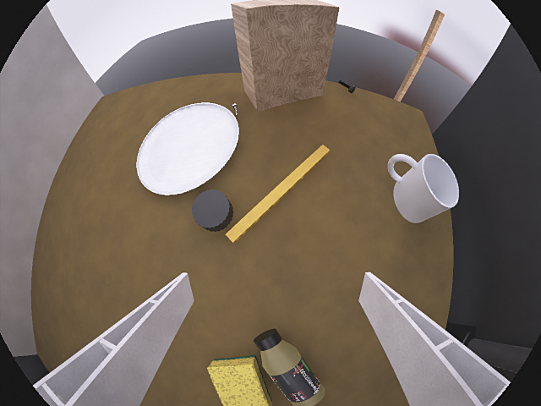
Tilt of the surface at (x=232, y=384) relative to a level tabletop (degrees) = 0
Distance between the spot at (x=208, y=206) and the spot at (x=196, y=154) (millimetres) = 108
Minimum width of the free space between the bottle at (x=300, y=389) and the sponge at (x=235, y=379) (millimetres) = 9
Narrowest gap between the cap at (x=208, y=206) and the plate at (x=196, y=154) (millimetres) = 18
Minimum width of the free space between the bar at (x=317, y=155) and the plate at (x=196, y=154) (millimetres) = 75
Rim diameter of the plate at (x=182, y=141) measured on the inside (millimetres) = 194
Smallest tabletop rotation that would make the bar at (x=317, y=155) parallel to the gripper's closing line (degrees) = 45
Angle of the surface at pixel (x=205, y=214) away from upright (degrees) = 90
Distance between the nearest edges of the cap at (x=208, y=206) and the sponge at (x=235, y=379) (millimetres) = 173
